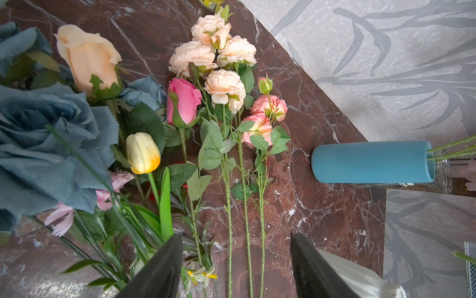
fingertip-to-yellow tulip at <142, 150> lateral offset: Left by 10.3 cm.
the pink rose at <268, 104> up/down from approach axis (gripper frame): Up by 0.9 cm.
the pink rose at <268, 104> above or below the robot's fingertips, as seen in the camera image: Above.
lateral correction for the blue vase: Right by 27.7 cm.
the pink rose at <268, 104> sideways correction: Right by 6.4 cm.
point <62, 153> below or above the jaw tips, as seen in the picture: Above.
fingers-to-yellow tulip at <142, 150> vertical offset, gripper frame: Up by 0.4 cm.
